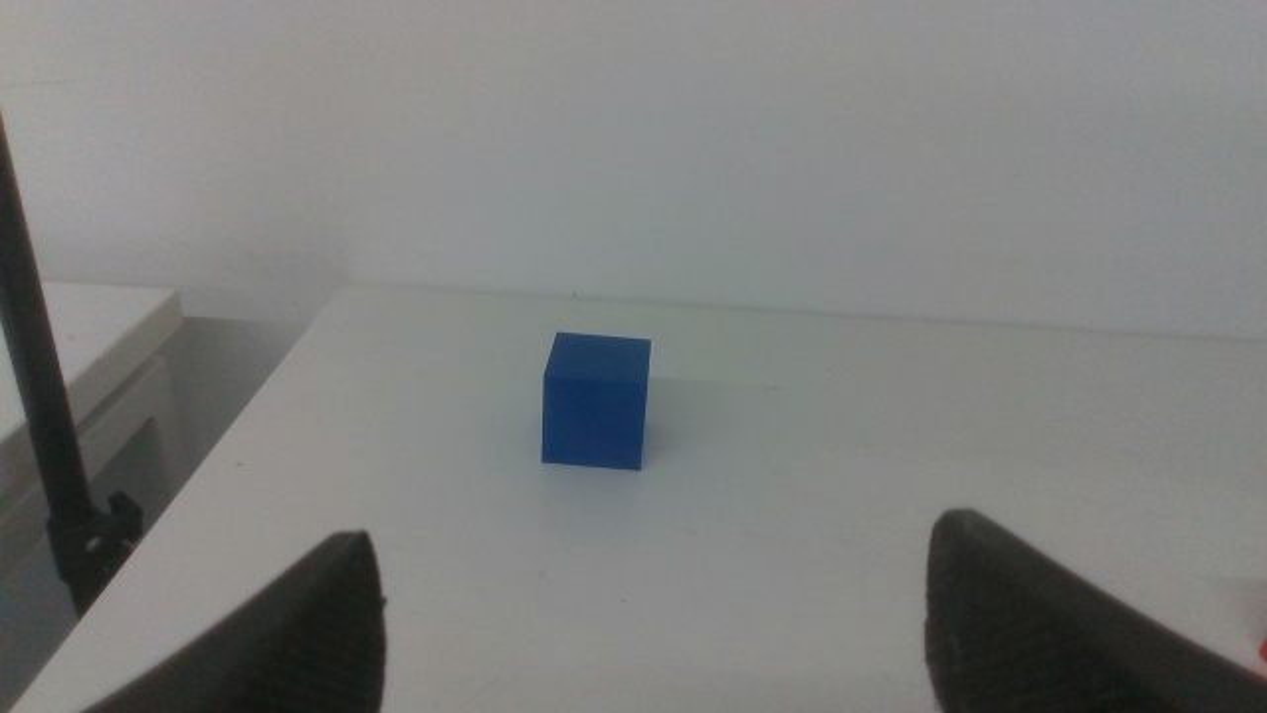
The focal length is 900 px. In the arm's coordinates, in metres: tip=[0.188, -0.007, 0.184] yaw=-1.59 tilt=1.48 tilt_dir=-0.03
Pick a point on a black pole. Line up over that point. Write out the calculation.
Black pole: pixel (44, 399)
Spot straight below the gripper: below the picture
Gap right in the picture ≈ -0.274 m
Gap up in the picture ≈ 0.288 m
Picture right, in the arm's axes = (cos(yaw), sin(yaw)) = (cos(-1.59), sin(-1.59)) = (-0.019, -1.000)
Picture up, in the arm's axes = (-sin(yaw), cos(yaw)) = (1.000, -0.019)
Move = gap right × picture right + gap up × picture up = -0.274 × (-0.019, -1.000) + 0.288 × (1.000, -0.019) = (0.293, 0.269) m
Goal = tip + move = (0.188, -0.007) + (0.293, 0.269) = (0.481, 0.262) m
Length of the move = √(0.293² + 0.269²) = 0.398 m
Lined up before the move (within 0.02 m)? 0.398 ≥ 0.02, so no
